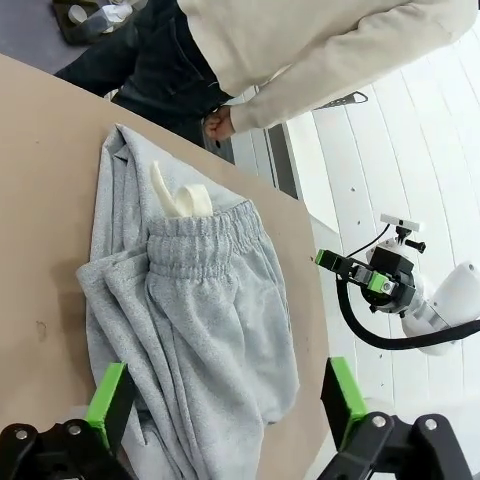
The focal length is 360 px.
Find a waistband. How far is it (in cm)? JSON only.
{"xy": [195, 247], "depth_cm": 24.0}
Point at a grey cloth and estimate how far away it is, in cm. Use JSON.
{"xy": [186, 292], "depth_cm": 24.1}
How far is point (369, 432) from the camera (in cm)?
8.2
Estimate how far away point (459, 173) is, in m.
1.444
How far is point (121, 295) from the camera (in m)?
0.228
